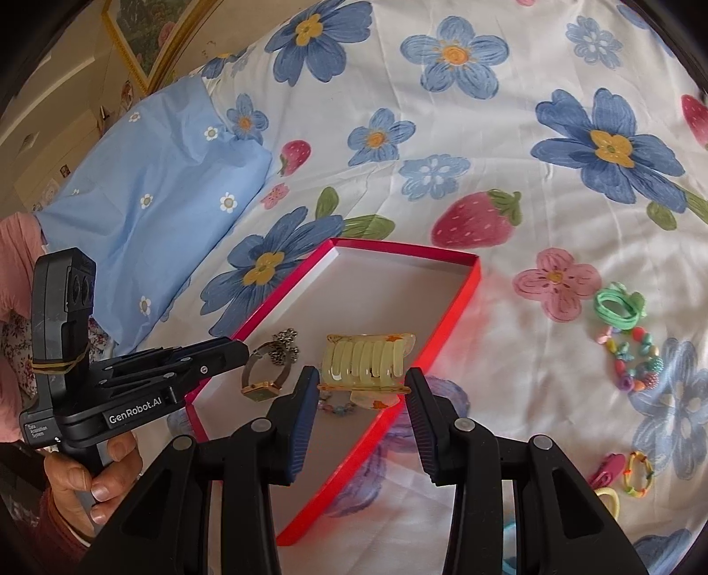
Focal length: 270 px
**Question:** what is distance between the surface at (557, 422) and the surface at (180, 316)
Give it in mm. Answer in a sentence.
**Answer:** A straight line from the surface at (557, 422) to the surface at (180, 316) would be 576 millimeters long.

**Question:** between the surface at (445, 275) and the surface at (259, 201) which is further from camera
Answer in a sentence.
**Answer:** Out of the surface at (445, 275) and the surface at (259, 201), the one further from the camera is the surface at (259, 201).

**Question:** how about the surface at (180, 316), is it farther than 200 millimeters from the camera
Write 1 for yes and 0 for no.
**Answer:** 1

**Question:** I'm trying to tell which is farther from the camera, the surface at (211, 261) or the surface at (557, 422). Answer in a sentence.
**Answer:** Out of the surface at (211, 261) and the surface at (557, 422), the one further from the camera is the surface at (211, 261).

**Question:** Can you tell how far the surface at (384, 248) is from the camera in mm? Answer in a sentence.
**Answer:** From where the picture was taken, the surface at (384, 248) is about 311 millimeters away.

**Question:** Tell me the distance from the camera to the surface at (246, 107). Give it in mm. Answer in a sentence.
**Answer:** The estimated depth of the surface at (246, 107) from the camera is 547 millimeters.

